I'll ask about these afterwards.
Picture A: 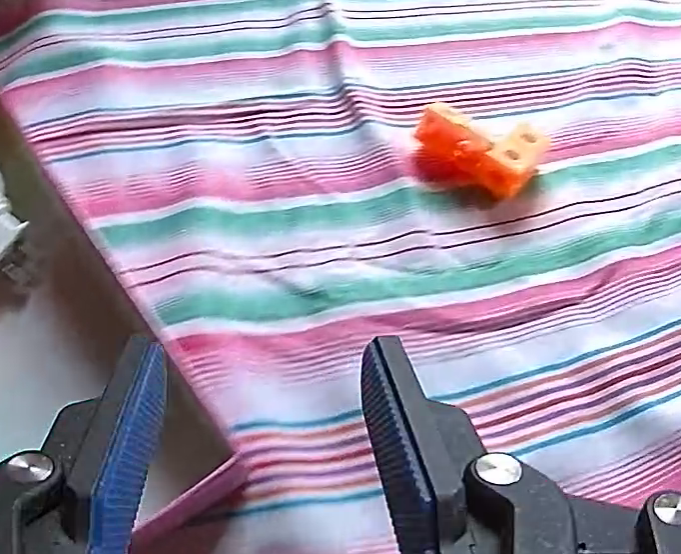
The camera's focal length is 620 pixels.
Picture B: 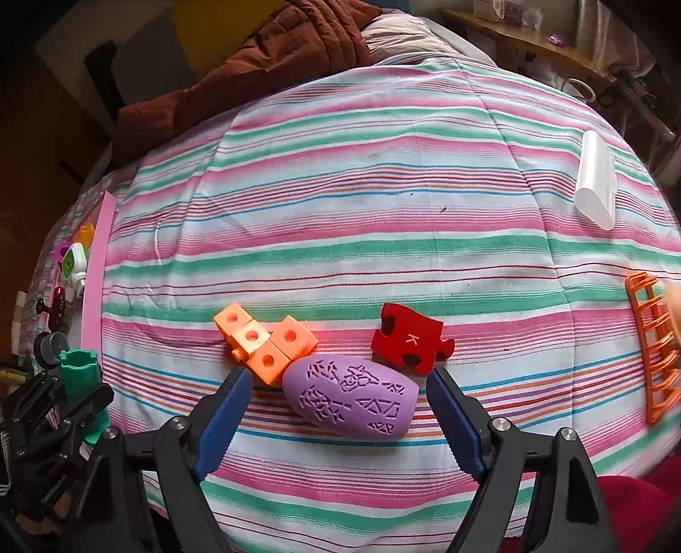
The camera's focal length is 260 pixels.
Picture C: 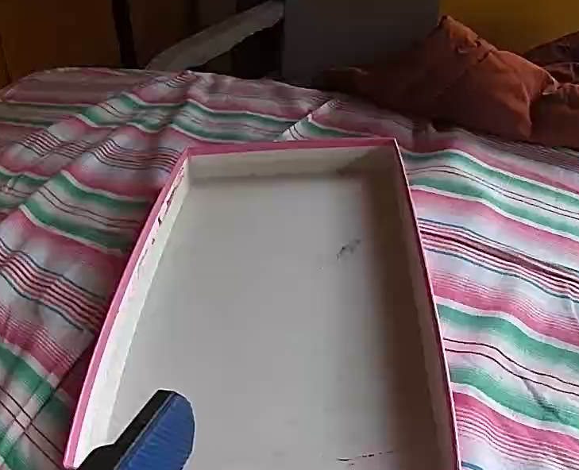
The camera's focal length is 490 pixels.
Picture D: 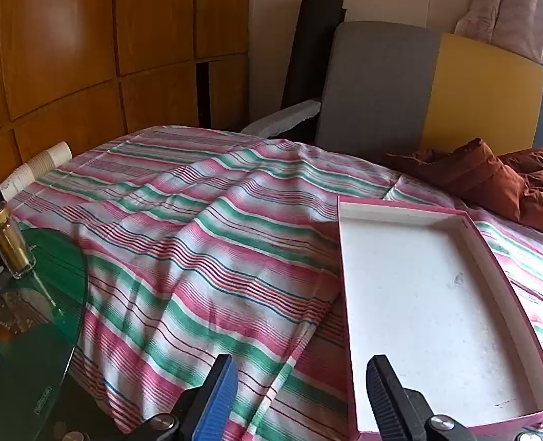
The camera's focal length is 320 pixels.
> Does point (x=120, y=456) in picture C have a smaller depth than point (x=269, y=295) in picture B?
Yes.
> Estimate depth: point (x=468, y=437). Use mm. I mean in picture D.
52 millimetres.
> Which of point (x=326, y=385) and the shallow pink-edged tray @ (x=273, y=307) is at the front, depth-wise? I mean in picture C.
Point (x=326, y=385).
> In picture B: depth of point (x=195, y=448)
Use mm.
61 millimetres.
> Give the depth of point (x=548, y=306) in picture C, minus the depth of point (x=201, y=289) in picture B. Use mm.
90 millimetres.
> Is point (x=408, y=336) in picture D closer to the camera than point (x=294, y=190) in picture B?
No.
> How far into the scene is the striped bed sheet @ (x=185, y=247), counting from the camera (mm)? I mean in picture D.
358 millimetres.
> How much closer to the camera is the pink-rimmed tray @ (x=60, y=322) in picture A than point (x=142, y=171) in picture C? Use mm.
241 millimetres.
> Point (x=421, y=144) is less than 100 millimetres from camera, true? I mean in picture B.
No.
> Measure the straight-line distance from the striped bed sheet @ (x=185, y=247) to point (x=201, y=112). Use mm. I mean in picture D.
1067 millimetres.
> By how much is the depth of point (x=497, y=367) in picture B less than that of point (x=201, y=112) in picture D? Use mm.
1146 millimetres.
